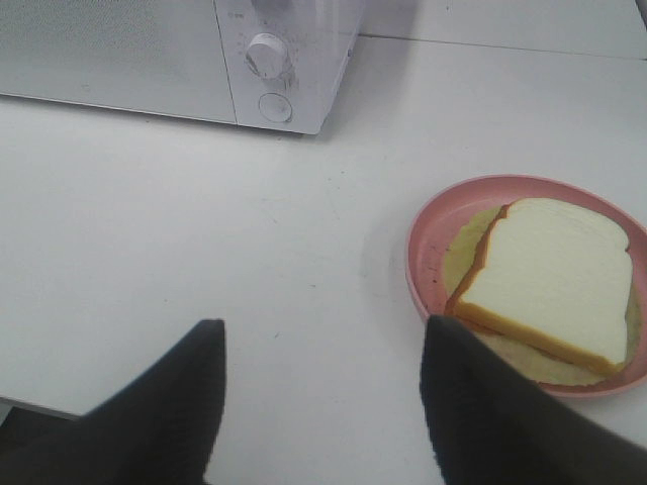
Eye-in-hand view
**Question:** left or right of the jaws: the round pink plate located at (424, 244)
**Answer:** Right.

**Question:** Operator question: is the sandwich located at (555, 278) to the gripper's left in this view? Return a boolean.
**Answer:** False

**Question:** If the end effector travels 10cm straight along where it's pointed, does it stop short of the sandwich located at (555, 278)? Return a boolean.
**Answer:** True

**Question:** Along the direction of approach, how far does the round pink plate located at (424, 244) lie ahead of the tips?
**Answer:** 30.6cm.

